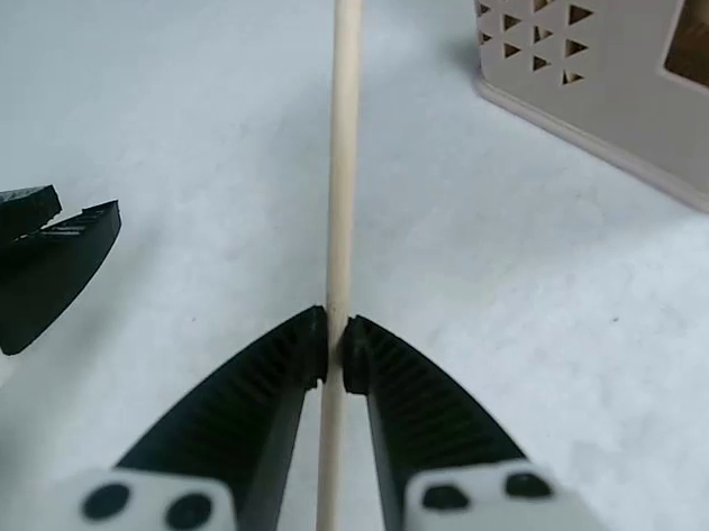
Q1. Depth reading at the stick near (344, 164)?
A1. ~129 millimeters

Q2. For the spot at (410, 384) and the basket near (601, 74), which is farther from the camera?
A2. the basket near (601, 74)

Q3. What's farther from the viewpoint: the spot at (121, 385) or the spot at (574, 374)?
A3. the spot at (121, 385)

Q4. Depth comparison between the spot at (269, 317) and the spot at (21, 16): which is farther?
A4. the spot at (21, 16)

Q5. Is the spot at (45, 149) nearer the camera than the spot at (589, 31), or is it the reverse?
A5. the spot at (589, 31)

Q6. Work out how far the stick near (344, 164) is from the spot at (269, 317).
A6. ~141 millimeters

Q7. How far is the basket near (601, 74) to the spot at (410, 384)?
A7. ~163 millimeters

